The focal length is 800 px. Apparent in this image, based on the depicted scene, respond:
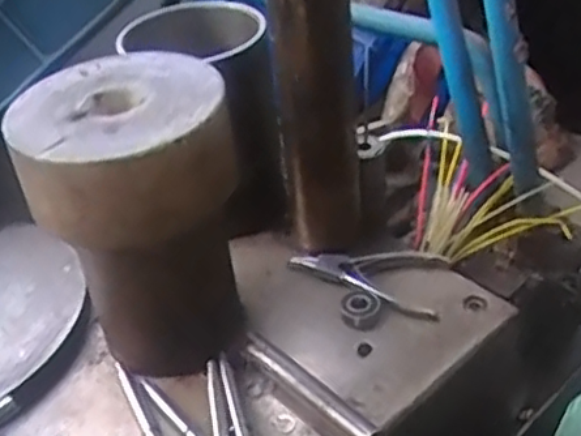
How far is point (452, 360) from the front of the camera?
24.14 inches

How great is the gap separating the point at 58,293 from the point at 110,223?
21.3cm

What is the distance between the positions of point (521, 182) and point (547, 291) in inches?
4.62

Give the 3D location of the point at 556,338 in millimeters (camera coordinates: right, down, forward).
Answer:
(275, 125, 829)

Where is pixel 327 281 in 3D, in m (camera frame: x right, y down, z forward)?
(0.032, 0.055, 0.693)

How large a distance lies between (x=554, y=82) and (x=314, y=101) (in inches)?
50.77

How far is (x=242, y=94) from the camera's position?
741 mm

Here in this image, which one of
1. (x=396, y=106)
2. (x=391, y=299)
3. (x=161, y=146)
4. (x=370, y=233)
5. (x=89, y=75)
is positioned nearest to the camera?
(x=161, y=146)

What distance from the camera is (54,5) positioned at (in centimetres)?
78.7

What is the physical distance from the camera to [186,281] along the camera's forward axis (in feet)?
1.91

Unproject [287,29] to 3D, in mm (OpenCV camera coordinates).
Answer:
(-2, -143, 610)

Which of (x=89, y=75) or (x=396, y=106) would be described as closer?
(x=89, y=75)

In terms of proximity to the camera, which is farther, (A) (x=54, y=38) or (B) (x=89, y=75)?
(A) (x=54, y=38)

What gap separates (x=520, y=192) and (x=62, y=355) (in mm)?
459

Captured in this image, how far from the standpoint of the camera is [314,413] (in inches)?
22.74

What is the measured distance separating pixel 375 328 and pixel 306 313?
0.06 metres

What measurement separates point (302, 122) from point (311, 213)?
0.09 metres

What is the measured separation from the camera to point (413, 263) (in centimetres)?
69.4

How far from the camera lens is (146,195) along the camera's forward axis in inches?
19.89

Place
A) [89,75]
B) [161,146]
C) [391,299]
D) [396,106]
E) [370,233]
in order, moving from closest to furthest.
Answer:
[161,146] → [89,75] → [391,299] → [370,233] → [396,106]

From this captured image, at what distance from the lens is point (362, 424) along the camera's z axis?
55.3cm

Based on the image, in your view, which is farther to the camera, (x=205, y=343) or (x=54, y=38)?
(x=54, y=38)

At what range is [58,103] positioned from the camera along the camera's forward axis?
54.4 centimetres
